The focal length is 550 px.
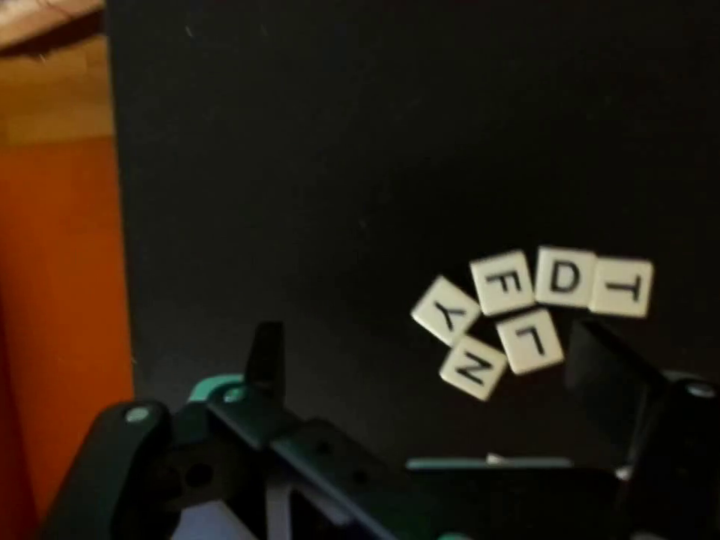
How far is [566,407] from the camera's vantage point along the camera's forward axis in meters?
0.212

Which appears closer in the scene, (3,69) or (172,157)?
(172,157)

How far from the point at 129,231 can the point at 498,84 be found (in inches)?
5.93

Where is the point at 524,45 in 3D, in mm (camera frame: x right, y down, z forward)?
(56, -77, 193)

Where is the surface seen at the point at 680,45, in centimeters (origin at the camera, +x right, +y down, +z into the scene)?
(10.5, -7.4, 18.9)

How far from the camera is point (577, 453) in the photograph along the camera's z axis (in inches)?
8.42

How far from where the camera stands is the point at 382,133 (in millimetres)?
202

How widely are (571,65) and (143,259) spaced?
174mm

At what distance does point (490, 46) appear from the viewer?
0.194 metres

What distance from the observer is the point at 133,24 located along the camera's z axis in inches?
7.96

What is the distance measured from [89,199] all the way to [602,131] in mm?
635

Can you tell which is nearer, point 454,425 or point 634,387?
point 634,387

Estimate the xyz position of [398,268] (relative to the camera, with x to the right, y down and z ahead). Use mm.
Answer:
(14, 0, 209)

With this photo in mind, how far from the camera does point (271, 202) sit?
209 mm

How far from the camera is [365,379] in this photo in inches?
8.55

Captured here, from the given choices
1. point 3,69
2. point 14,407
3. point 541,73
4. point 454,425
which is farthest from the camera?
point 3,69

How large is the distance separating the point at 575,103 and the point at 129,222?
0.172 m

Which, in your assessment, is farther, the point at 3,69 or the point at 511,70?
the point at 3,69

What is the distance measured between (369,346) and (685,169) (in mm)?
126

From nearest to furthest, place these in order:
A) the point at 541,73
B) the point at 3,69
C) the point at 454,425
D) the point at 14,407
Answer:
the point at 541,73, the point at 454,425, the point at 14,407, the point at 3,69

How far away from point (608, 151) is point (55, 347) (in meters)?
0.729

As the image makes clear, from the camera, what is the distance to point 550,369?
21.0 centimetres

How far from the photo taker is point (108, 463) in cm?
9.1
